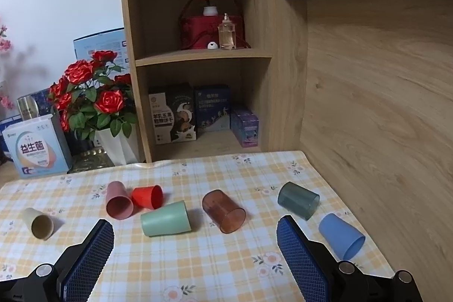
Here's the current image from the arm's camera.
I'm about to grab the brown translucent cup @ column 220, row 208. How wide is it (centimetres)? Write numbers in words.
six centimetres
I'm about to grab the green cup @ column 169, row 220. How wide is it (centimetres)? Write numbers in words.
six centimetres
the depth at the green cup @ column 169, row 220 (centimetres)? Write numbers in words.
forty-eight centimetres
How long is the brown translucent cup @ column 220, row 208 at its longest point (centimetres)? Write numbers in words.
eleven centimetres
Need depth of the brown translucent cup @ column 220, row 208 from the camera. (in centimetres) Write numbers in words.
fifty centimetres
